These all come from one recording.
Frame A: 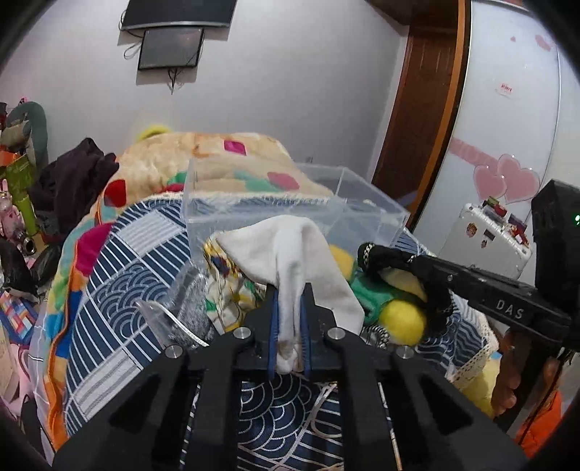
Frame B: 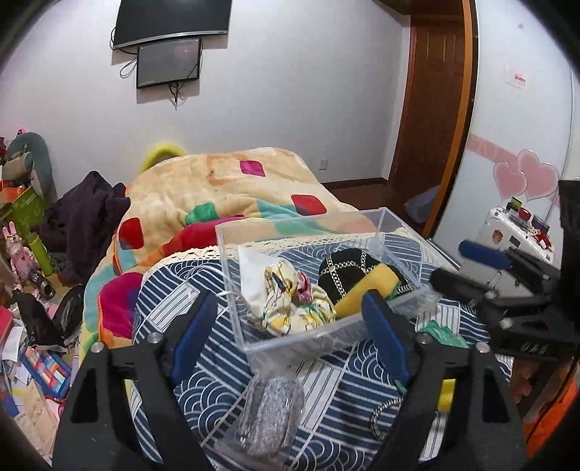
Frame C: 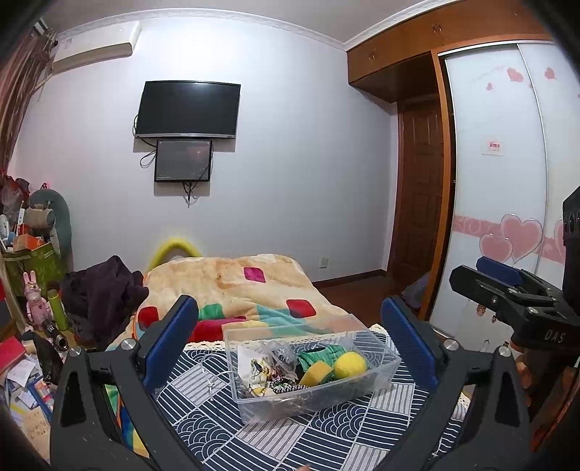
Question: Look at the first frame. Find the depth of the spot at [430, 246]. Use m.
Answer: 1.24

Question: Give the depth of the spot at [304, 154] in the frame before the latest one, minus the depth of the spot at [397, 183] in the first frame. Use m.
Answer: -0.28

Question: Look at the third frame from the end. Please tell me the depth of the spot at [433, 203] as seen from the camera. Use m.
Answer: 1.18

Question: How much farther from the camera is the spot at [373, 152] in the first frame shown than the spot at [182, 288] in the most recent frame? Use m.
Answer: 1.51

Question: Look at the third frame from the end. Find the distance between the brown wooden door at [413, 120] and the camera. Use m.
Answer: 1.68

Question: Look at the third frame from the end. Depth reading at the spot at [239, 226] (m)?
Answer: 0.18

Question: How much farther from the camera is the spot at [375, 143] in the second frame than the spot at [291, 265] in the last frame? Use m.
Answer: 0.98

